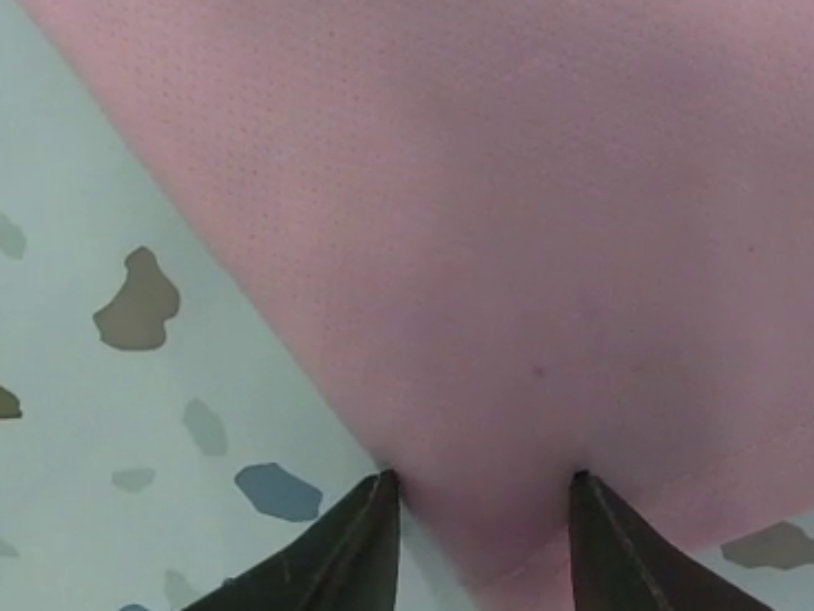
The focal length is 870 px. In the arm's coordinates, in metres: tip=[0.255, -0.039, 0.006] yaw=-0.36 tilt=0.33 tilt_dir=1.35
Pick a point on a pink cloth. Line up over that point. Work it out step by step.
Pink cloth: pixel (728, 175)
Spot straight below the gripper: (481, 486)
Error right in the image ≈ 0.035 m
Error up in the image ≈ 0.056 m
Image right, in the arm's axes = (cos(yaw), sin(yaw)) = (cos(-0.36), sin(-0.36)) = (0.936, -0.352)
Image up, in the arm's axes = (-sin(yaw), cos(yaw)) = (0.352, 0.936)
Move = error right × image right + error up × image up = 0.035 × (0.936, -0.352) + 0.056 × (0.352, 0.936) = (0.052, 0.040) m
Target = tip + move = (0.255, -0.039) + (0.052, 0.040) = (0.307, 0.001) m
Distance to move = √(0.052² + 0.040²) = 0.066 m
Lined up before the move (within 0.02 m)? 0.066 ≥ 0.02, so no
